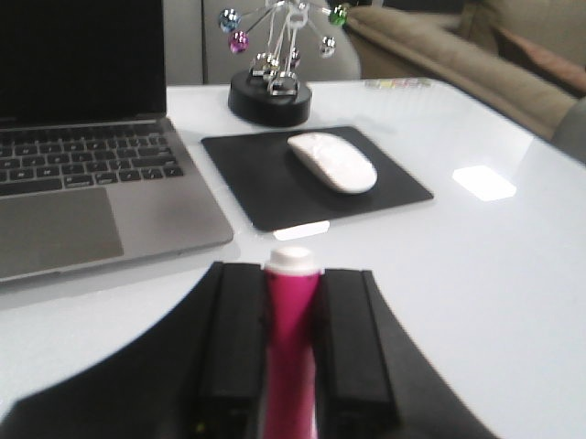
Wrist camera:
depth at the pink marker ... 0.111 m
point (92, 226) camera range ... 0.339 m
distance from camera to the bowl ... no bowl visible
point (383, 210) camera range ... 0.444 m
